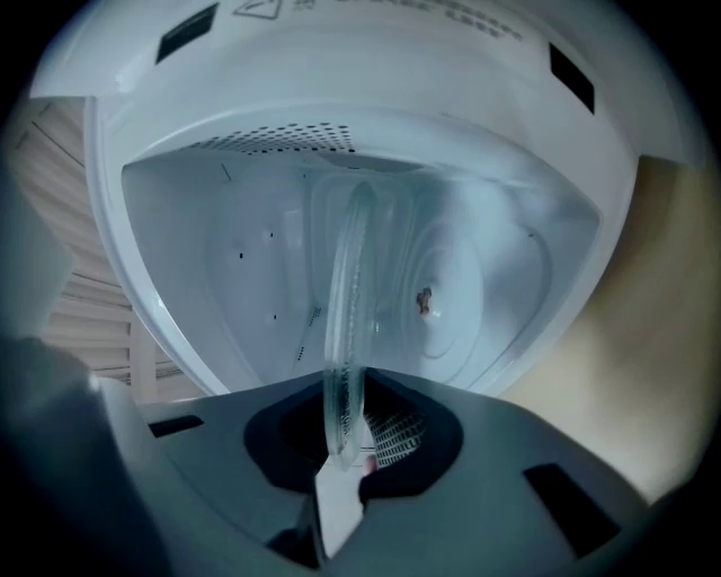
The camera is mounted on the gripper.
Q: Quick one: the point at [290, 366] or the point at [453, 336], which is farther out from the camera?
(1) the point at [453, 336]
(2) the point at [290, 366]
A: 2
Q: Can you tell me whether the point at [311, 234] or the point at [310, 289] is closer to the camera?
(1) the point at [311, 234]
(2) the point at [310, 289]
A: 1
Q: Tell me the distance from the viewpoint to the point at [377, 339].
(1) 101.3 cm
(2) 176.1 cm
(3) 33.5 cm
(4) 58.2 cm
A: 3
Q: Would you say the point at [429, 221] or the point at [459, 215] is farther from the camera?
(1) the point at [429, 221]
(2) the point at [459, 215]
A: 1
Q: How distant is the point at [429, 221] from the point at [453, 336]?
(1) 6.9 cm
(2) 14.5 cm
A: 2
